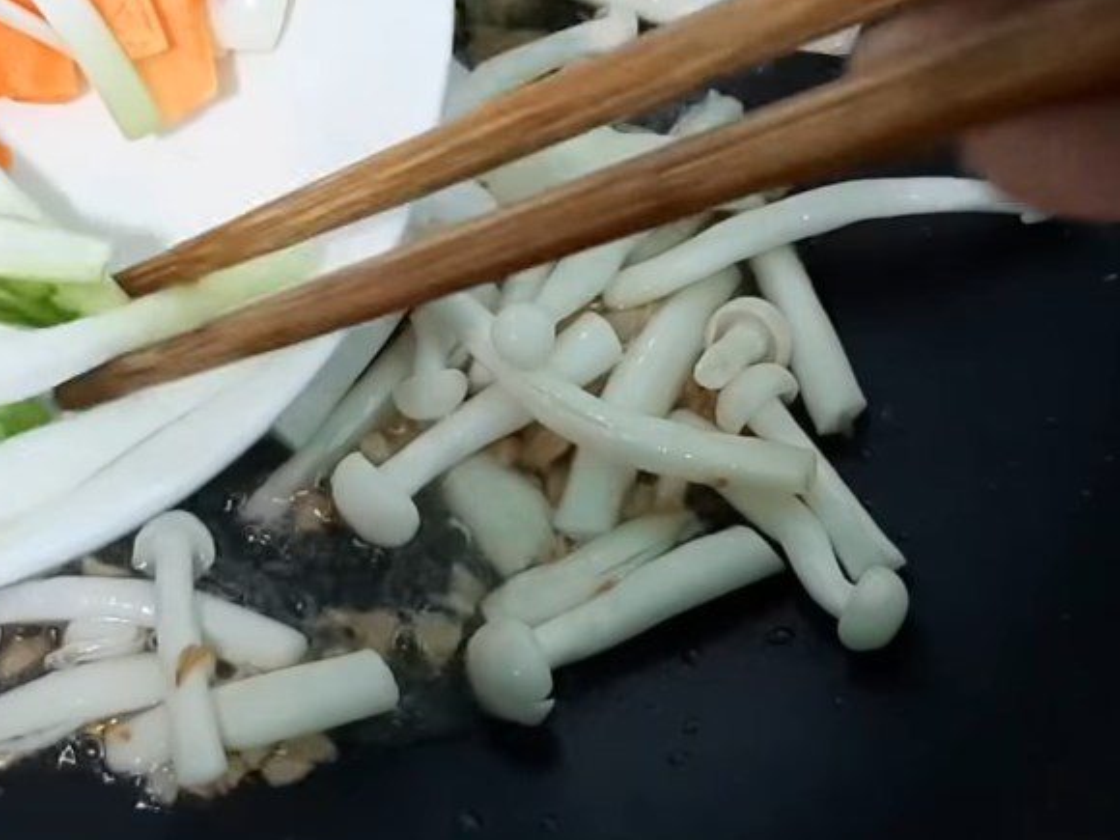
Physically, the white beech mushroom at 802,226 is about 2.5 inches in length.
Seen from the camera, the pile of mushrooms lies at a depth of 15.6 inches.
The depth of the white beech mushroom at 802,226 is 16.1 inches.
